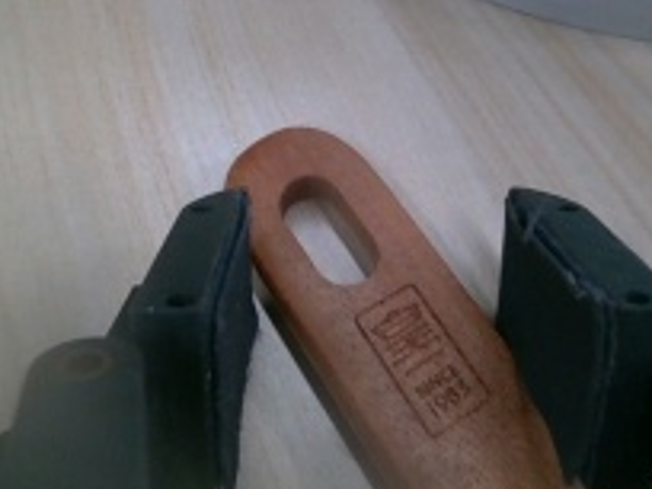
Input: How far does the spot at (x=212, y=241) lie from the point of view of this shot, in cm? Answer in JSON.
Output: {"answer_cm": 8.1}
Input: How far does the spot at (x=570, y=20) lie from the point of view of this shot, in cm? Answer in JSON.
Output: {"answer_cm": 13.3}
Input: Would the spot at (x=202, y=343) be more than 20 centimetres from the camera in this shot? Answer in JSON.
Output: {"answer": false}
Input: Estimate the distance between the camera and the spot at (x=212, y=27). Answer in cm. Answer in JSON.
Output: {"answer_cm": 13.3}
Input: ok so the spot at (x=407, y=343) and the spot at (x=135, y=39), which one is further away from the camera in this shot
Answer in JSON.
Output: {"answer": "spot at (x=135, y=39)"}
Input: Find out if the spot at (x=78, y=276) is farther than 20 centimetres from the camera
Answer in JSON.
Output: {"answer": false}
